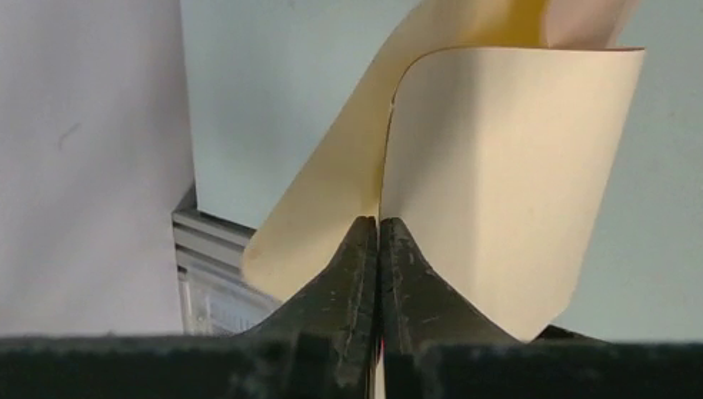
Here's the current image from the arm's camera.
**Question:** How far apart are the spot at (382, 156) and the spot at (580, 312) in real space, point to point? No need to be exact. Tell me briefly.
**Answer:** Somewhere around 14 in.

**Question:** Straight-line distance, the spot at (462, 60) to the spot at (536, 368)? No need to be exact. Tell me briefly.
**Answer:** Best guess: 5 in.

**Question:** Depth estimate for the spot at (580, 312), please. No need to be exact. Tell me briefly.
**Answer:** 18 in, roughly.

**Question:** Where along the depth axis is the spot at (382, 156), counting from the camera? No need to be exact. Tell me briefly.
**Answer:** 6 in or so.

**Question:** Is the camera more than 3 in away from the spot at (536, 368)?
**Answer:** no

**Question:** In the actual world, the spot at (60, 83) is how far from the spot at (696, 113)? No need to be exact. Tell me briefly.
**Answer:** I get 23 in.

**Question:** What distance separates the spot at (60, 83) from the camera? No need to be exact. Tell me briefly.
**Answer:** Close to 25 in.

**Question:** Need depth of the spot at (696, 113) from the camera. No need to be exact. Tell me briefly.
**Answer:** Roughly 14 in.

